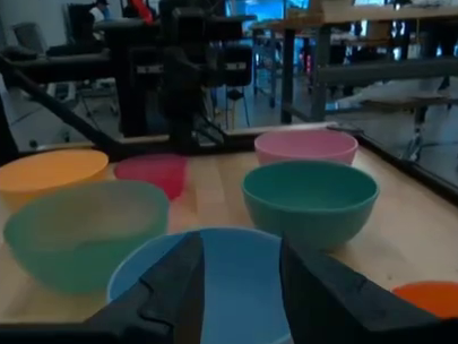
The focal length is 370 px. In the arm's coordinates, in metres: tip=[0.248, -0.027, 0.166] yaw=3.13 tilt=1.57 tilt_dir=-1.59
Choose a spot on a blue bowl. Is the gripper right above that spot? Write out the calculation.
Blue bowl: at (240, 265)
Spot straight below the gripper: below the image
Error right in the image ~ 0.017 m
Error up in the image ~ 0.183 m
Image right, in the arm's axes = (cos(yaw), sin(yaw)) = (cos(3.13), sin(3.13)) = (-1.000, 0.012)
Image up, in the arm's axes = (-sin(yaw), cos(yaw)) = (-0.012, -1.000)
Move = error right * image right + error up * image up = 0.017 * (-1.000, 0.012) + 0.183 * (-0.012, -1.000) = (-0.019, -0.183) m
Target = tip + move = (0.248, -0.027) + (-0.019, -0.183) = (0.229, -0.210) m
Length of the move = sqrt((-0.019)**2 + (-0.183)**2) = 0.184 m
Lined up (within 0.02 m)? 0.184 >= 0.02, so no
